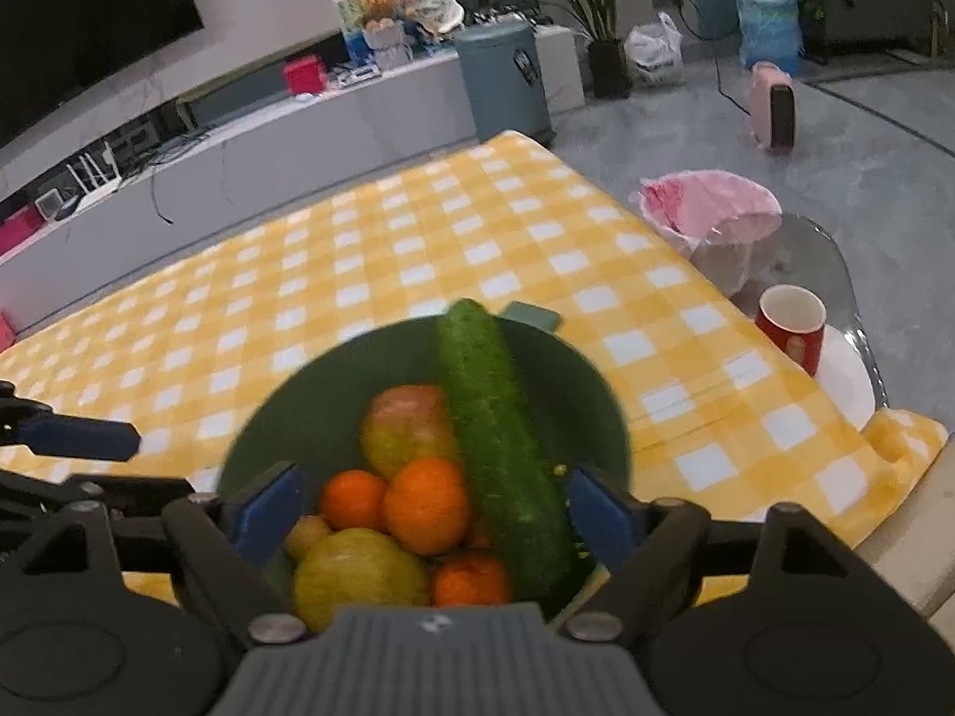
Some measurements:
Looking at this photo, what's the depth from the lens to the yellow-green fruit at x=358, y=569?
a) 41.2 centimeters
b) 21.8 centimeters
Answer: b
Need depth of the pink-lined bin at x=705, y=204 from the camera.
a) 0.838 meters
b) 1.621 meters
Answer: a
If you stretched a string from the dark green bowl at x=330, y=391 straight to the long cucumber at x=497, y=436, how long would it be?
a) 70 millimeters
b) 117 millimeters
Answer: b
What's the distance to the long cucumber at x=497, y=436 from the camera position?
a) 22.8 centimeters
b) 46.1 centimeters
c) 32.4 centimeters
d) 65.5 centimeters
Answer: a
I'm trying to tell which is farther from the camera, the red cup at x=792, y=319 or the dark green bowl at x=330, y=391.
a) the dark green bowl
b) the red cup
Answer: b
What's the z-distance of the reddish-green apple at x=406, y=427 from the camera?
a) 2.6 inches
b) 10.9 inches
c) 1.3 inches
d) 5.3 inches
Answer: b
